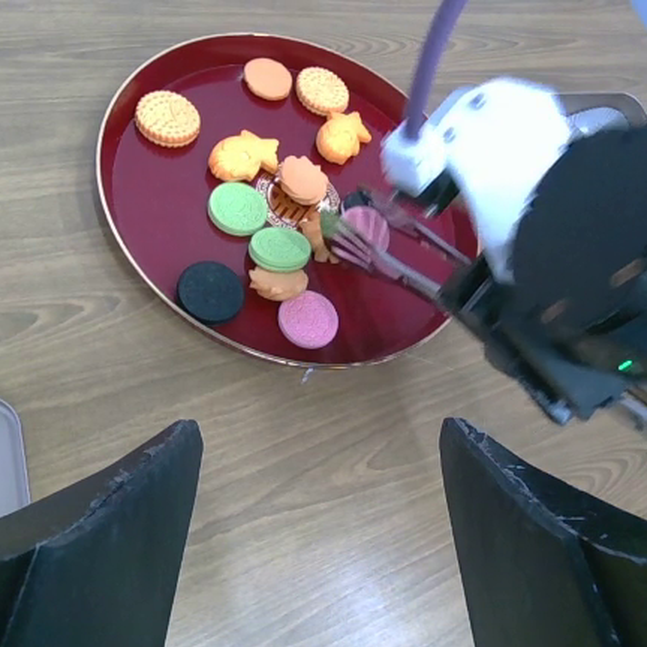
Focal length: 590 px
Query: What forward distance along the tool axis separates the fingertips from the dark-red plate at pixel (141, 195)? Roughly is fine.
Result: 28 cm
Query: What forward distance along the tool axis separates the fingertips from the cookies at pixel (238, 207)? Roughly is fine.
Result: 28 cm
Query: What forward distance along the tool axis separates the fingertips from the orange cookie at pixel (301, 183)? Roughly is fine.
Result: 31 cm
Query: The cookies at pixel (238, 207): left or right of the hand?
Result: left
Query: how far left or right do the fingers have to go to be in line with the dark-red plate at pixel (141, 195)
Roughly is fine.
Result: left by 13 cm
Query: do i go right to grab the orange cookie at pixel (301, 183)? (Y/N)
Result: N
